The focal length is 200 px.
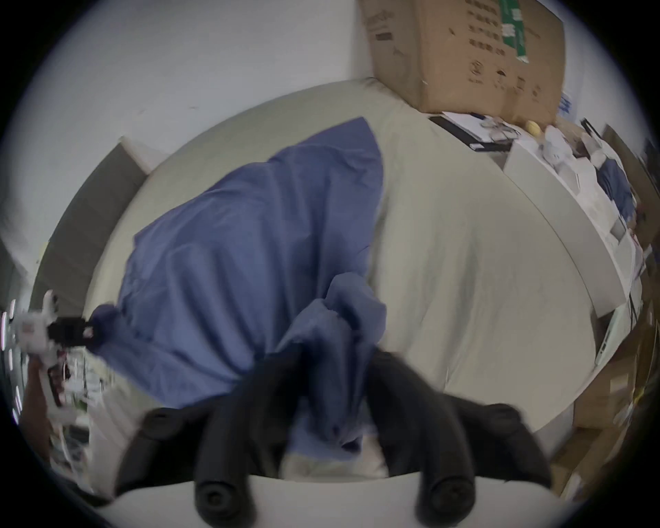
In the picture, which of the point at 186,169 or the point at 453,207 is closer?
the point at 453,207

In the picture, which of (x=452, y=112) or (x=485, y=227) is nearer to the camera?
(x=485, y=227)

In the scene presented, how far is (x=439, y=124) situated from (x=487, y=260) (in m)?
0.33

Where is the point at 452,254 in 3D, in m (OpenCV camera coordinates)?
(0.124, -0.010, 0.172)

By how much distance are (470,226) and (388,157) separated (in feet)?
0.53

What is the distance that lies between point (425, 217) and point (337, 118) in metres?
0.35

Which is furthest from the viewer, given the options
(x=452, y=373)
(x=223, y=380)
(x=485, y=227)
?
(x=485, y=227)

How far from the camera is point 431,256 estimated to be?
176mm

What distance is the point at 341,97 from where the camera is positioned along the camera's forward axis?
1.563ft

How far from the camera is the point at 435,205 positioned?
0.672ft

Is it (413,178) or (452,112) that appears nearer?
(413,178)

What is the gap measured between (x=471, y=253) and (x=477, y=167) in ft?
0.56

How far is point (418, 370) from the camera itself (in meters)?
0.13

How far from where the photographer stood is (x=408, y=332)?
0.15 meters

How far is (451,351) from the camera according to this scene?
0.434 ft

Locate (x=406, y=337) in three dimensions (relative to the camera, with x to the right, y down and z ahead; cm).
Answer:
(6.4, 6.1, 14.8)

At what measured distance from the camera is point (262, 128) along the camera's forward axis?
1.507 ft

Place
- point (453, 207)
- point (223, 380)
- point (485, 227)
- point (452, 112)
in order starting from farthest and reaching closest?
point (452, 112) → point (453, 207) → point (485, 227) → point (223, 380)

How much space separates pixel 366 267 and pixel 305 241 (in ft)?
0.21

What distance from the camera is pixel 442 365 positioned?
129 mm

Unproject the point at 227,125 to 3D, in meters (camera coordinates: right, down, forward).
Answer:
(-0.456, -0.619, 0.649)

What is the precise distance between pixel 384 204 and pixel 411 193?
0.04 m

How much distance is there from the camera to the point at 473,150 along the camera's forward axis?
24.3 cm
